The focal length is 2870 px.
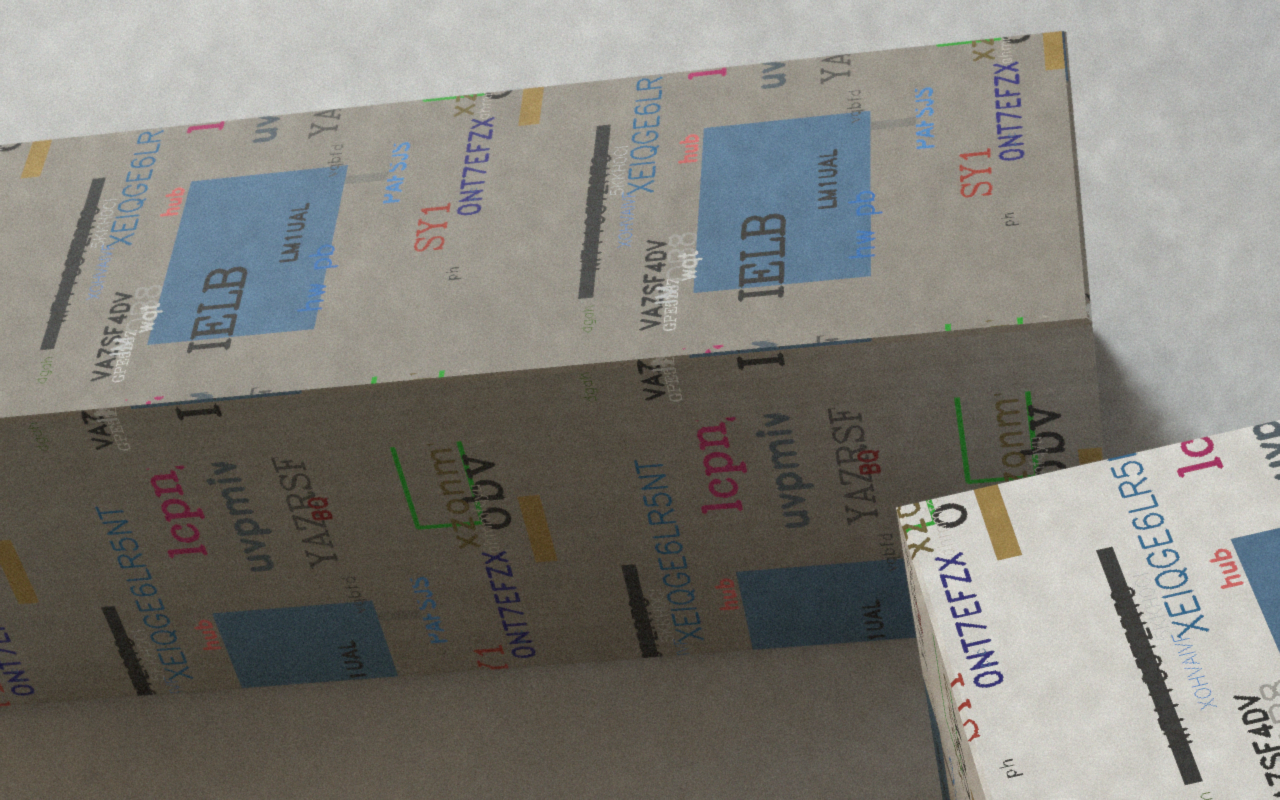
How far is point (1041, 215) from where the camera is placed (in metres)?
0.475

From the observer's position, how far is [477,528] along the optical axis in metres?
0.494

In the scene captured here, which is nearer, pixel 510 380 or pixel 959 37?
pixel 510 380

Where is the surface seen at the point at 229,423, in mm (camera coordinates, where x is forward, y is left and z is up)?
(480, 69, -4)

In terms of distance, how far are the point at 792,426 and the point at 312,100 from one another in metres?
0.225

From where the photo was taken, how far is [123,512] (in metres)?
0.497

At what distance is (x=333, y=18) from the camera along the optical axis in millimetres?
684

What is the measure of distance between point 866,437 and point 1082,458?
36mm

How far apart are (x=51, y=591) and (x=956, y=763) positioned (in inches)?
7.02

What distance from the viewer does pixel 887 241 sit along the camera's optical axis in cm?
47.7

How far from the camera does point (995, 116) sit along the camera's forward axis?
49.7 centimetres

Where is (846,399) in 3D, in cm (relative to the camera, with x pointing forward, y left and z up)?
(46.9, -3.4, 0.0)

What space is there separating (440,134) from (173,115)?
16.4 cm

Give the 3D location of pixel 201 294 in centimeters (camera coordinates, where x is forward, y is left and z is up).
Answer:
(49.9, 7.6, 1.8)

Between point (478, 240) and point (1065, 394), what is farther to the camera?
point (478, 240)

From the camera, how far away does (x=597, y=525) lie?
1.615 feet

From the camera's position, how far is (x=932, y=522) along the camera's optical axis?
1.372ft

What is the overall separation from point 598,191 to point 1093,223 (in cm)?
12.8

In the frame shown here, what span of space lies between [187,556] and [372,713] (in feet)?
0.148

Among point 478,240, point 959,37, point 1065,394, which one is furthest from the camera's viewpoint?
point 959,37

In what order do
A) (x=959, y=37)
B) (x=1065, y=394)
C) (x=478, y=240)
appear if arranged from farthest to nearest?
1. (x=959, y=37)
2. (x=478, y=240)
3. (x=1065, y=394)

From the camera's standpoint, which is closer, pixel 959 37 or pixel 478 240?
pixel 478 240

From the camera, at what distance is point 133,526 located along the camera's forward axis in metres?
0.499
